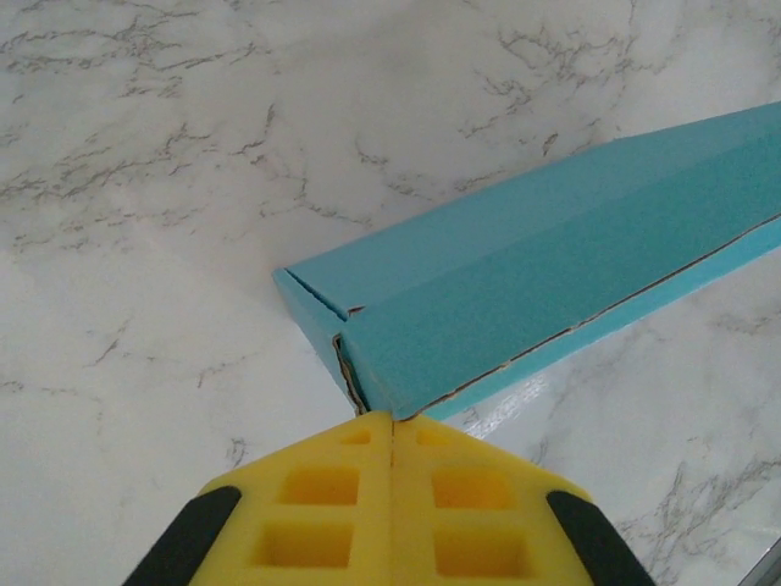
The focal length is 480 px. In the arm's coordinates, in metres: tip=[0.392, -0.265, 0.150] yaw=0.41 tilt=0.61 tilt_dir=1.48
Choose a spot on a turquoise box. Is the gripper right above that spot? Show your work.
Turquoise box: pixel (446, 305)
Where the gripper would land: (304, 355)
Error right in the image ≈ 0.013 m
Error up in the image ≈ 0.027 m
Image right, in the arm's axes = (cos(yaw), sin(yaw)) = (cos(0.41), sin(0.41)) = (0.917, 0.399)
Image up, in the arm's axes = (-sin(yaw), cos(yaw)) = (-0.399, 0.917)
Move = error right × image right + error up × image up = 0.013 × (0.917, 0.399) + 0.027 × (-0.399, 0.917) = (0.001, 0.030) m
New position = tip + move = (0.392, -0.265) + (0.001, 0.030) = (0.393, -0.235) m
Distance to move = √(0.001² + 0.030²) = 0.030 m
Lined up (within 0.02 m)? 0.030 ≥ 0.02, so no
